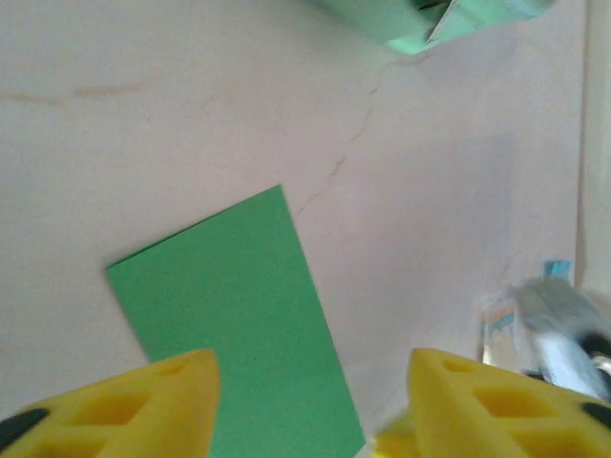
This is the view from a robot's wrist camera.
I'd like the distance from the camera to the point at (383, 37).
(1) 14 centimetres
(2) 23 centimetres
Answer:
2
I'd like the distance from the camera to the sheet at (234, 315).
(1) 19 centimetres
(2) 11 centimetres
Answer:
1
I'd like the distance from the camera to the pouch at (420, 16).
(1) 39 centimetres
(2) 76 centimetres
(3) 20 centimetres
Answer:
3
